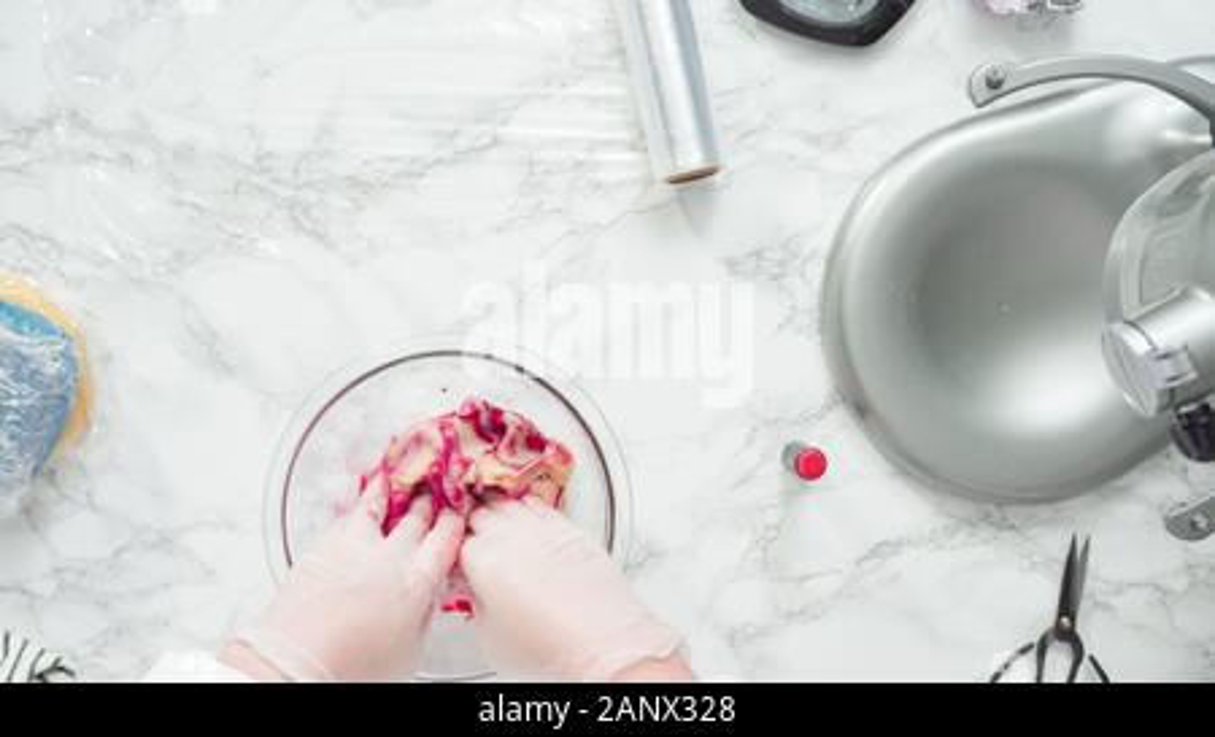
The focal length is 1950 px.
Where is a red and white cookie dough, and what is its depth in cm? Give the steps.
Pixel: (468, 465)
Endpoints: (360, 487), (568, 449)
Size in pixels = √((568 - 360)² + (487 - 449)²) = 211 px
Actual size ≈ 14.0 cm
Depth = focal length × actual size / size in pixels = 1950 × 14.0 / 211 = 129.4 cm
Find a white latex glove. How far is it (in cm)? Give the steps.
Pixel: (360, 597)
Endpoints: (274, 668), (452, 514)
Size in pixels = √((452 - 274)² + (668 - 514)²) = 235 px
Actual size ≈ 14.6 cm
Depth = focal length × actual size / size in pixels = 1950 × 14.6 / 235 = 121.1 cm
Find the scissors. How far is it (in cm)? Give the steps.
Pixel: (1062, 624)
Endpoints: (1040, 681), (1089, 541)
Size in pixels = √((1089 - 1040)² + (681 - 541)²) = 148 px
Actual size ≈ 10.4 cm
Depth = focal length × actual size / size in pixels = 1950 × 10.4 / 148 = 137.0 cm
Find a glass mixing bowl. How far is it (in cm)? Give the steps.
Pixel: (409, 400)
Endpoints: (274, 468), (616, 444)
Size in pixels = √((616 - 274)² + (468 - 444)²) = 343 px
Actual size ≈ 23.5 cm
Depth = focal length × actual size / size in pixels = 1950 × 23.5 / 343 = 133.6 cm
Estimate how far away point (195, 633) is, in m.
1.337
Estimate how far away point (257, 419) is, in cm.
134.0
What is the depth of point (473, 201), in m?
1.350
